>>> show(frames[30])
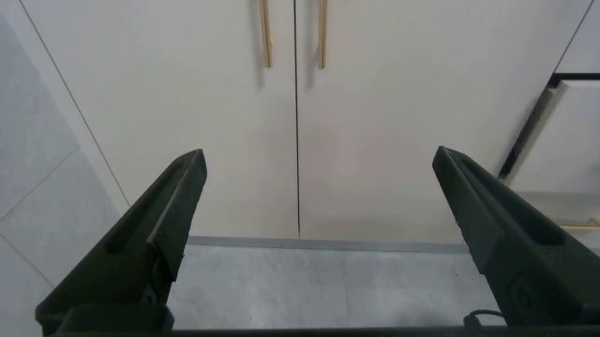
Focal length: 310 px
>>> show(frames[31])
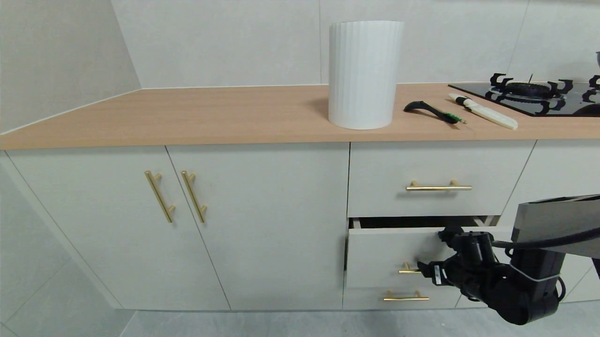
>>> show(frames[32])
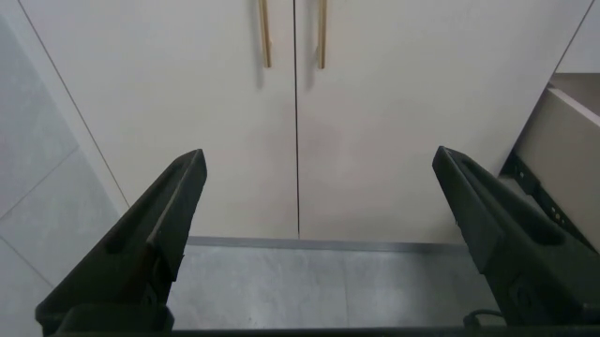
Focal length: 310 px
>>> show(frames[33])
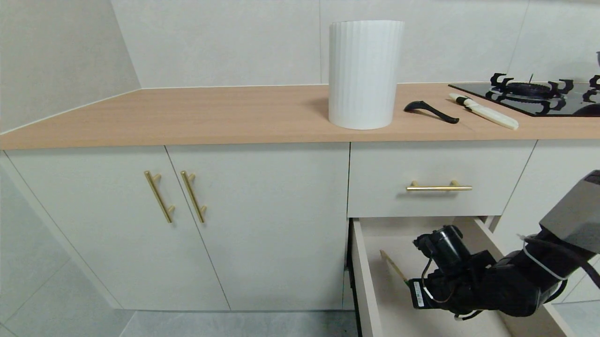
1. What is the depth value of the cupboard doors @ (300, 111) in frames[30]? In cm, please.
55.4 centimeters
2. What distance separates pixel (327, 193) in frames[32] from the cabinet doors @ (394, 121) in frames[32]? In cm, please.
21.8 centimeters
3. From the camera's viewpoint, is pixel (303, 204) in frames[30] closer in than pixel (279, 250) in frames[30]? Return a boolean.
True
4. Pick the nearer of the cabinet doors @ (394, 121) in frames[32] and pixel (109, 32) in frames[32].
Pixel (109, 32) in frames[32]
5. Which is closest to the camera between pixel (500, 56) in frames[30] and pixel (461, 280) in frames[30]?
Pixel (500, 56) in frames[30]
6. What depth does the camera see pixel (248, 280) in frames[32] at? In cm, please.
80.6 centimeters
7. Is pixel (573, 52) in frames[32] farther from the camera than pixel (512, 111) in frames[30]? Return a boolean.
False
